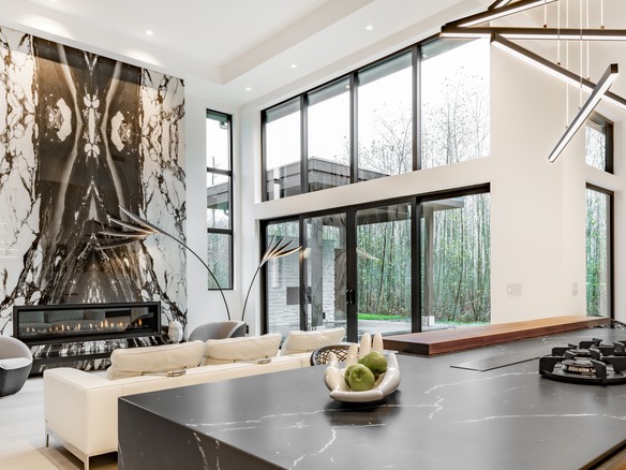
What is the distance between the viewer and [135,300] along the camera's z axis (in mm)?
7208

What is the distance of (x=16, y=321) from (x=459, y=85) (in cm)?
593

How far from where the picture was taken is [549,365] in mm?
1673

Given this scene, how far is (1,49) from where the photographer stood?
6.28 meters

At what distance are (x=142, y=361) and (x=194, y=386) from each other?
200 centimetres

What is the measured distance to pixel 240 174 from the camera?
362 inches

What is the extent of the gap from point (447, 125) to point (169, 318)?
4690 millimetres

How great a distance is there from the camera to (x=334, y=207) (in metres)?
7.52

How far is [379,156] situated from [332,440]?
20.3 ft

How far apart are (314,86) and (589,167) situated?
4.07 metres

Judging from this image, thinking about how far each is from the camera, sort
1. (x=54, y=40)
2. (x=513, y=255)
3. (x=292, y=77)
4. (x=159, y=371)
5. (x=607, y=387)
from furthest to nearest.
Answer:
(x=292, y=77), (x=54, y=40), (x=513, y=255), (x=159, y=371), (x=607, y=387)

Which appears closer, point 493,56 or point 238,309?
point 493,56

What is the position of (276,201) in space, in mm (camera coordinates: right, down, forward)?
(-601, -549, 8415)

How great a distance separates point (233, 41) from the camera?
7.28 meters

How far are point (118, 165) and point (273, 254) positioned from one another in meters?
2.49

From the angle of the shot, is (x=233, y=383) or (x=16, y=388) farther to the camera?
(x=16, y=388)

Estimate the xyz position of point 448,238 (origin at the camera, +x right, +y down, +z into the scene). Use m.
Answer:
(1.59, 0.04, 6.06)

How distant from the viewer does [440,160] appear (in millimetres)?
6173

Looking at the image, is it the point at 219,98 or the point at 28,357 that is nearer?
the point at 28,357

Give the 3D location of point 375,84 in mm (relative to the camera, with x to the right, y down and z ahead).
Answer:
(866, -2079, 7143)

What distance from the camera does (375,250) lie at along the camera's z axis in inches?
275

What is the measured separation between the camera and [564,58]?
18.2 ft

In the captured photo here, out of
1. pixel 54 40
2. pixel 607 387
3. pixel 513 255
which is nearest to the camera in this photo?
pixel 607 387
